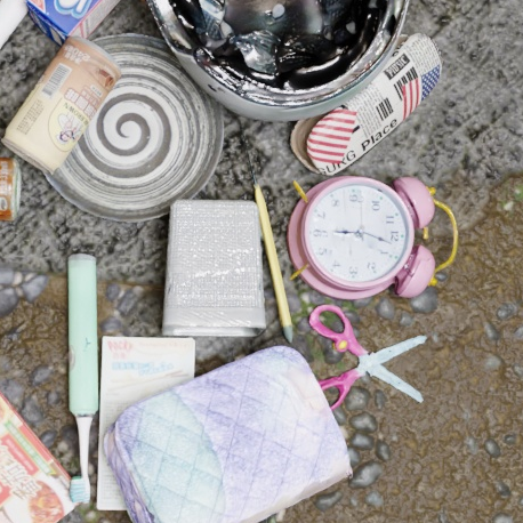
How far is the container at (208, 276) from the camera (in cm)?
94.2
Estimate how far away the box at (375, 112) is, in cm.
97.0
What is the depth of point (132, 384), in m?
0.940
